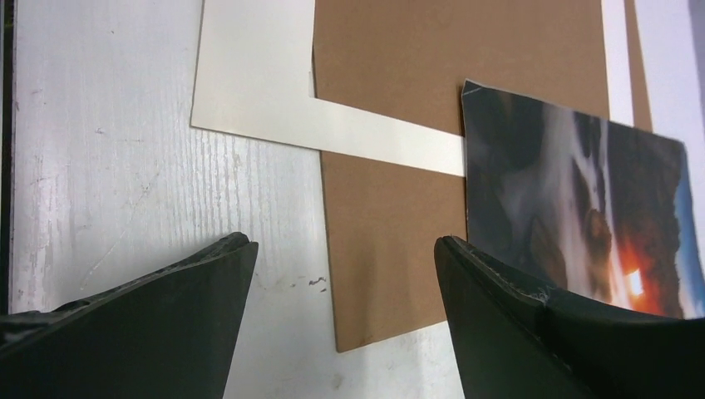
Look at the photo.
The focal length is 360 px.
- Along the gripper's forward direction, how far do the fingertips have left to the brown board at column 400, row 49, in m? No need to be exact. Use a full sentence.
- For the fingertips to be even with the brown board at column 400, row 49, the arm must advance 0.12 metres.
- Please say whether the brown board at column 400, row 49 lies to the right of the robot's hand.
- Yes
